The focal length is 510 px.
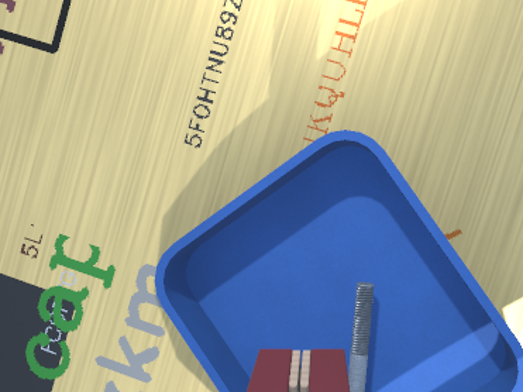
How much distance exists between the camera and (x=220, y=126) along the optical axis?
188 millimetres

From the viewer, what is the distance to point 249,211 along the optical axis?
182 mm

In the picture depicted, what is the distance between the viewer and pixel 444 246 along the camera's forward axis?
0.147m

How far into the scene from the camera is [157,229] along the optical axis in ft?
0.636

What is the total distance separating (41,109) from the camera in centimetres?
20.5

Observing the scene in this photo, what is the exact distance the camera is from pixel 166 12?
193mm

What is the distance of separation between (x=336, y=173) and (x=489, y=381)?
8.6 cm

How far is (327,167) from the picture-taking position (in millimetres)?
175

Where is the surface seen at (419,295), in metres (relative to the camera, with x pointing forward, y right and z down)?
(0.166, 0.053, 0.033)

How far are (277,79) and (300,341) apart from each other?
92 mm

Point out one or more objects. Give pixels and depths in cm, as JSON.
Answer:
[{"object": "bolt", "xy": [360, 356], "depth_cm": 16.2}, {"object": "tray", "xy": [310, 294], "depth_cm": 17.6}]

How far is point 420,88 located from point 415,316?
0.253 feet

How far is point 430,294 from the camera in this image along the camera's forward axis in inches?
6.51

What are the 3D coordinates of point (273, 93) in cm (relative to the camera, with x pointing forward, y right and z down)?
(18.3, 0.5, -3.6)
